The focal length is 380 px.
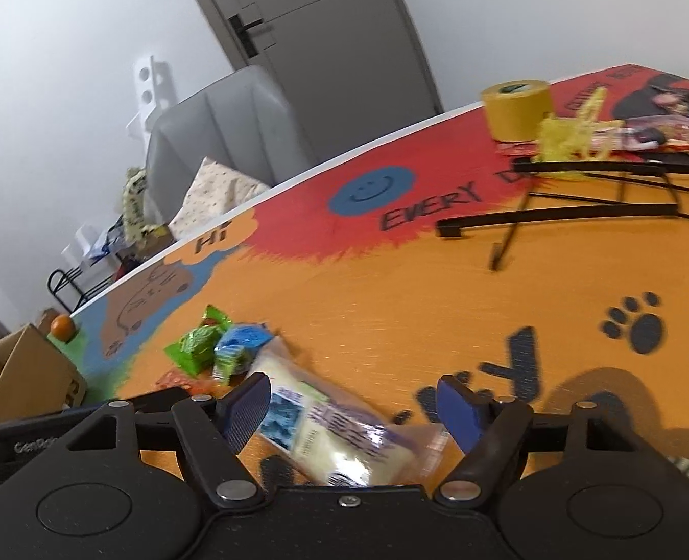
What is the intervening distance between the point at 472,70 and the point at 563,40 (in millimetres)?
647

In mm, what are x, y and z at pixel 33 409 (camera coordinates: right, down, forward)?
(-297, 120, 258)

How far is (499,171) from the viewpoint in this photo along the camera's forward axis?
32.9 centimetres

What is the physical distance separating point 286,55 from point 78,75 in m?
1.096

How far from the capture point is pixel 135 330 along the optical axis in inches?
15.36

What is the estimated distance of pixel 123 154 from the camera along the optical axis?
5.543ft

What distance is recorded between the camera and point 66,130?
60.03 inches

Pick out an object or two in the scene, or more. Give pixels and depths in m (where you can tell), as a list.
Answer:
- colourful cartoon-printed table (390,299): 0.265 m
- green crinkly packet (198,342): 0.276 m
- black wire rack (609,192)
- blue-and-green packet (239,347): 0.250 m

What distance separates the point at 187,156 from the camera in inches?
38.43

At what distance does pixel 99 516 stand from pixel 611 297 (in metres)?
0.247

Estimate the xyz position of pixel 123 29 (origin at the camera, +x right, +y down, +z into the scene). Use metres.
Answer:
(-1.067, -1.219, 1.320)

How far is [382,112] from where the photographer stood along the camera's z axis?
1.828 meters

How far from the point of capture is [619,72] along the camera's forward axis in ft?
1.375

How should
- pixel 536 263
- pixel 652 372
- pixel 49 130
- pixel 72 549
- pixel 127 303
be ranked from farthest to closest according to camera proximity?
pixel 49 130 → pixel 127 303 → pixel 536 263 → pixel 652 372 → pixel 72 549

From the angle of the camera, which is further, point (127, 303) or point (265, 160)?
point (265, 160)

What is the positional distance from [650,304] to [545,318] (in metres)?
0.070

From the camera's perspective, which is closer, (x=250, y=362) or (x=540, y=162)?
(x=250, y=362)

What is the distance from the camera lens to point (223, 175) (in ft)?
3.152
